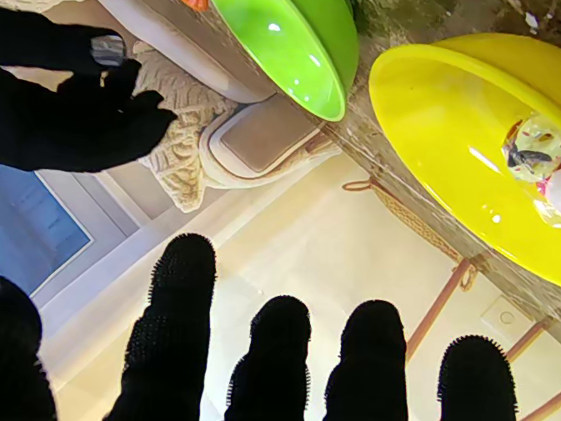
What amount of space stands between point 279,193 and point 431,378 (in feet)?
0.950

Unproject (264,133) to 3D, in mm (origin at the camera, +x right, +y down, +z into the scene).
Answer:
(-25, -103, 634)

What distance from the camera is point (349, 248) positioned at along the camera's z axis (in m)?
0.596

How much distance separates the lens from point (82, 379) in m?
0.502

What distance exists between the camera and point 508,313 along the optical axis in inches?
22.86

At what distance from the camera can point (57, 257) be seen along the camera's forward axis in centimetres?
58.0

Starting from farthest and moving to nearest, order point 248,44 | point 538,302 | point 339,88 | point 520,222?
point 538,302, point 248,44, point 339,88, point 520,222

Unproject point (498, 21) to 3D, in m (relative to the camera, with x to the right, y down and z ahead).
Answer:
(0.095, -0.084, 0.227)

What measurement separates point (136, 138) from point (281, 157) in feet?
1.179

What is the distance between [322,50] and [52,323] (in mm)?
459

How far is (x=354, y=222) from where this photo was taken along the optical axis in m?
0.606

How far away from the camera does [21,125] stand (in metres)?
0.231

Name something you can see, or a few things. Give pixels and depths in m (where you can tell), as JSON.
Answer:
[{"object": "yellow dish", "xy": [450, 151], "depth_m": 0.268}, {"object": "green dish", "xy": [275, 26]}]

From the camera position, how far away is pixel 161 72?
691 millimetres

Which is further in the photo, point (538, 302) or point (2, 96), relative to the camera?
point (538, 302)

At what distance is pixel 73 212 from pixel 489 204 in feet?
1.697

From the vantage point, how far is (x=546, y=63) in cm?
17.6

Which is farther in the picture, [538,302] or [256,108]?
[256,108]
